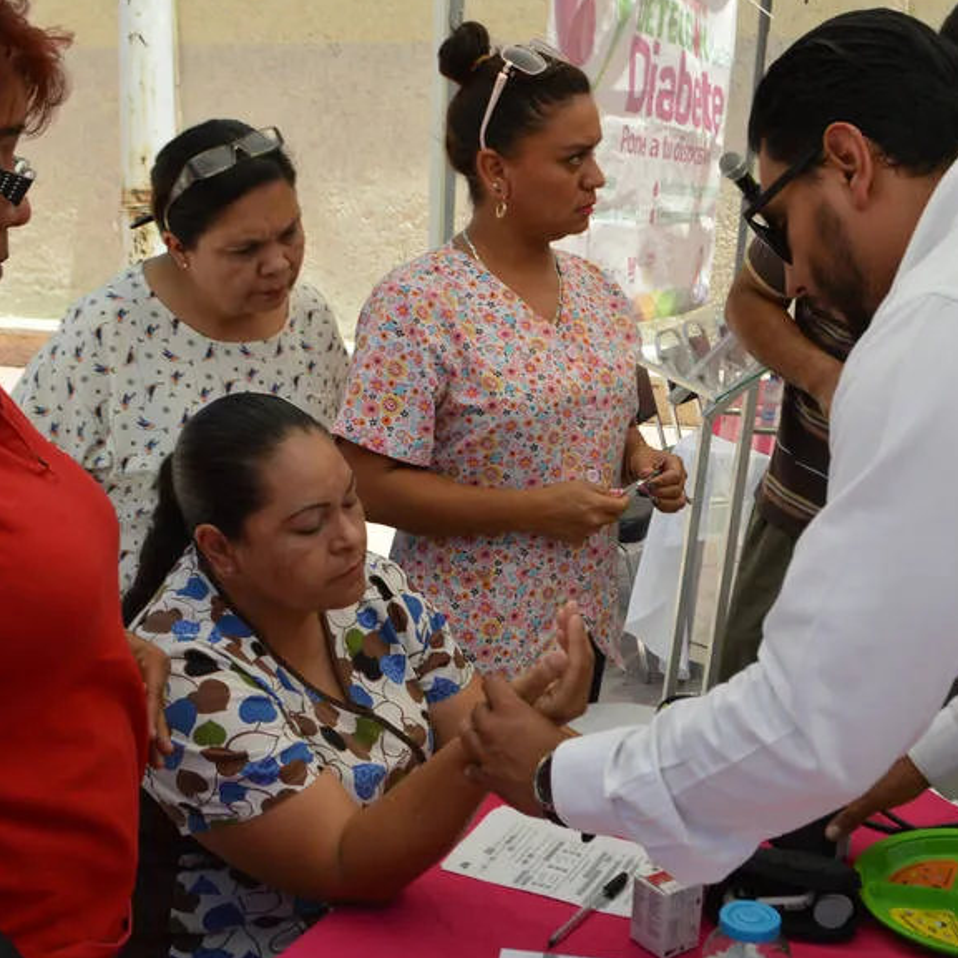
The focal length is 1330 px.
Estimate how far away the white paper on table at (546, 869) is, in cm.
164.6
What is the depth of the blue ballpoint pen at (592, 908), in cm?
152.6
